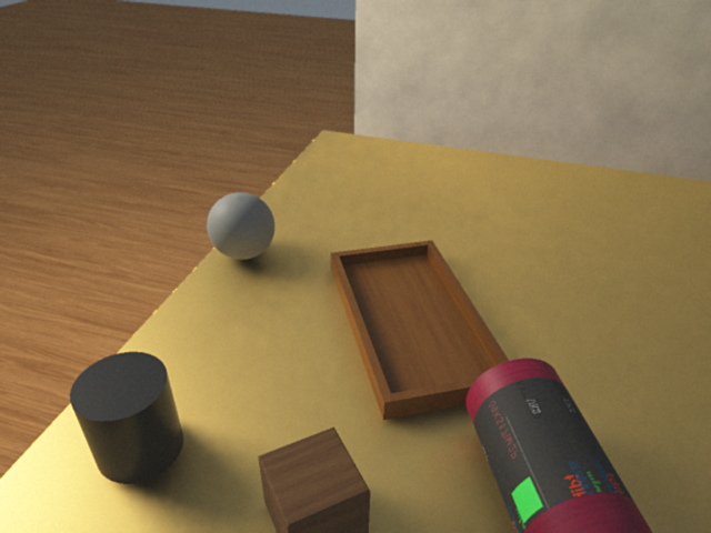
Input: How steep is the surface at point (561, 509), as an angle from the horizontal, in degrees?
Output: 33
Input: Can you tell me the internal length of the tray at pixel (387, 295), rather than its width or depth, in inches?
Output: 6
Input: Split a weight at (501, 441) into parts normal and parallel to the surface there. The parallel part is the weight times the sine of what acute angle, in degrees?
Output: 61
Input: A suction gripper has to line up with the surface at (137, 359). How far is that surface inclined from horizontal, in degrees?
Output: 0
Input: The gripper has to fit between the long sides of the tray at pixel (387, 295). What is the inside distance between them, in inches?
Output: 3
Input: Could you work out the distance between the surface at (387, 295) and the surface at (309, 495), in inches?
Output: 8
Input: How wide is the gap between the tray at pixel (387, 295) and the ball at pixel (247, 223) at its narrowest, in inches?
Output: 2
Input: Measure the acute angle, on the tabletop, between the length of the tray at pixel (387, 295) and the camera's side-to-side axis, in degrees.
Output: 77
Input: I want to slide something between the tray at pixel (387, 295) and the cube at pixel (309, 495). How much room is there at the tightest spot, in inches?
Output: 2
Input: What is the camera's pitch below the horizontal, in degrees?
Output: 36
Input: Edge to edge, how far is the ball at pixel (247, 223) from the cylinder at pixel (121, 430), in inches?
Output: 6
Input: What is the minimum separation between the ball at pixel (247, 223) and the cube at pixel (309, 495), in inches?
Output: 8
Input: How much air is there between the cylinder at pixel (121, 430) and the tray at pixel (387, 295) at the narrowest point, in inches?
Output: 5
